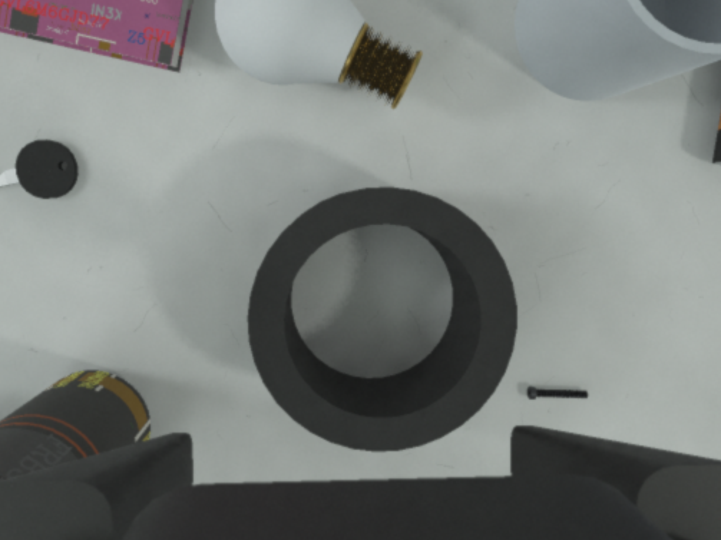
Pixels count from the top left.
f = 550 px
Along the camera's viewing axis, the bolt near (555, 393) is 26.9 cm out.
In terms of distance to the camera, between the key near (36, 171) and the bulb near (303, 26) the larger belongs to the key.
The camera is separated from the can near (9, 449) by 17.5 cm.
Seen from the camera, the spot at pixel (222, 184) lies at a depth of 25.0 cm.
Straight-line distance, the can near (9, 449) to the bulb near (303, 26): 17.5 cm.
